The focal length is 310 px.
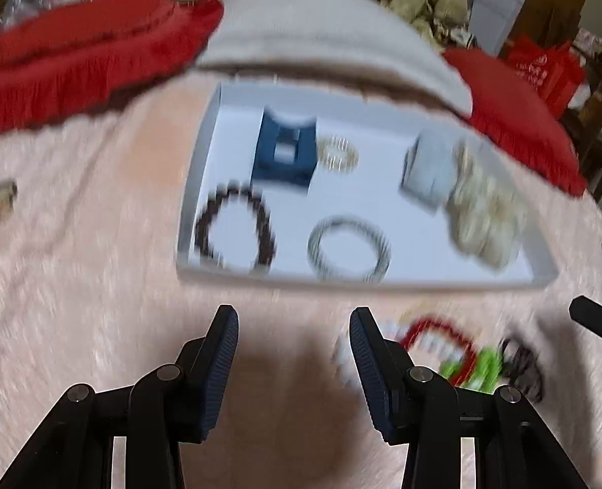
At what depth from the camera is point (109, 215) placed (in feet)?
0.633

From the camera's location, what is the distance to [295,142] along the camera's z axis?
0.253 metres

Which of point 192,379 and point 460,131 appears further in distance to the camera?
point 460,131

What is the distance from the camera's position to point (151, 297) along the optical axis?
0.562 feet

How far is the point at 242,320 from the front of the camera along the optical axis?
0.584 ft

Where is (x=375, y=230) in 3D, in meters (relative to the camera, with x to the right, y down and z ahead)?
(0.059, -0.011, 0.241)

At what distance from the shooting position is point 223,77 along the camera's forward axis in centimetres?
32.1

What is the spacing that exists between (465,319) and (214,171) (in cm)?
23.0

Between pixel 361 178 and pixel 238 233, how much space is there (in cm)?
12.7

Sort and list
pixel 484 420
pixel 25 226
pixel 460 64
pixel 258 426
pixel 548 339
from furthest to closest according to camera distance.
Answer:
pixel 460 64 > pixel 548 339 > pixel 25 226 > pixel 258 426 > pixel 484 420

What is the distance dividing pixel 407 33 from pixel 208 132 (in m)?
0.324

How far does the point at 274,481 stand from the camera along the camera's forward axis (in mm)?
129

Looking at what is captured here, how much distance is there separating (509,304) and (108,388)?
0.312 metres

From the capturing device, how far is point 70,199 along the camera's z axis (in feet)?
0.631

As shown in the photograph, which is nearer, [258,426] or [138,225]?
[258,426]

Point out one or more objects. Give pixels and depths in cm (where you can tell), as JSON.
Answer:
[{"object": "pale box", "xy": [427, 168], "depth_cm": 25.4}, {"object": "silver bangle", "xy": [349, 250]}, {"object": "red-and-white strand", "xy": [433, 340]}, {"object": "blue box", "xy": [283, 153]}, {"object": "dark bracelet", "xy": [236, 234]}, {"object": "white tray", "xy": [226, 123], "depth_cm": 27.9}]

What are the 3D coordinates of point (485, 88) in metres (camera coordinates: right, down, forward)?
(0.323, -0.269, 0.422)

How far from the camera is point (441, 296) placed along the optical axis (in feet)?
0.719
